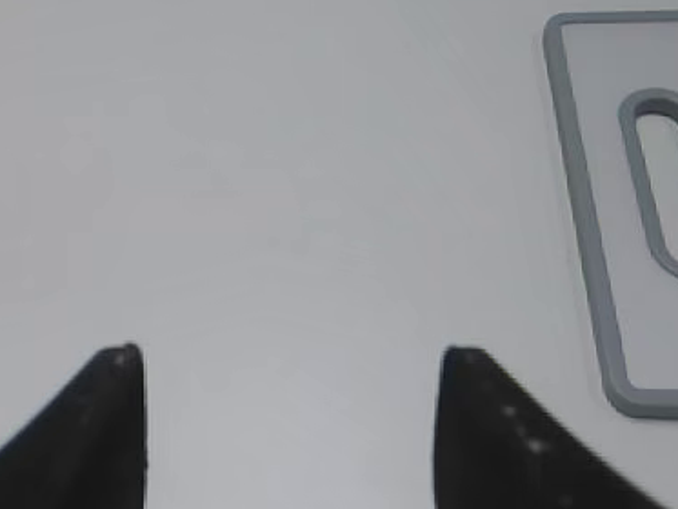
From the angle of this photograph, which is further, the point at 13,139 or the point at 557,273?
the point at 13,139

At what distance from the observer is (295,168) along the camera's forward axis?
454 mm

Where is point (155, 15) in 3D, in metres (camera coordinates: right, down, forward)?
(-0.110, -0.143, 0.518)

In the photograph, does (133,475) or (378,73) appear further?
(378,73)

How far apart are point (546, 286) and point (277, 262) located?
123mm

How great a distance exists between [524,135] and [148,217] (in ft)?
0.640

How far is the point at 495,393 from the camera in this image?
0.105m

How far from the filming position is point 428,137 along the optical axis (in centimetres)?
46.1

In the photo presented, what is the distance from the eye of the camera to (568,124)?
0.454 m

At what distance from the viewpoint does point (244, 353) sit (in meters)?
0.400

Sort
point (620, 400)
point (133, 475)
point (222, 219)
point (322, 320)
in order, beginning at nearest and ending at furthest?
point (133, 475) < point (620, 400) < point (322, 320) < point (222, 219)

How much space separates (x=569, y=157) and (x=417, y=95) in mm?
86

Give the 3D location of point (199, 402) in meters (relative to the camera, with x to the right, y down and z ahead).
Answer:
(-0.061, 0.064, 0.389)

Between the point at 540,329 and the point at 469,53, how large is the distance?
169 mm

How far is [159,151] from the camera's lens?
46.3 centimetres

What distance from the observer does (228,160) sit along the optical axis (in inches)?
18.01

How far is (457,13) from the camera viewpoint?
50.7cm

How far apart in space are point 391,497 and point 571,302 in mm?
119

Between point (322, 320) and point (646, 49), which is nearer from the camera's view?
point (322, 320)

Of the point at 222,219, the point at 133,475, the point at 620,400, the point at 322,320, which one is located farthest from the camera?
the point at 222,219

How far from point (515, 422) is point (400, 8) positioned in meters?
0.444

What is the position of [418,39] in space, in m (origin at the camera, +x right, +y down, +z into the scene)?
(0.045, -0.121, 0.498)

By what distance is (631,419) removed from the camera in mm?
381
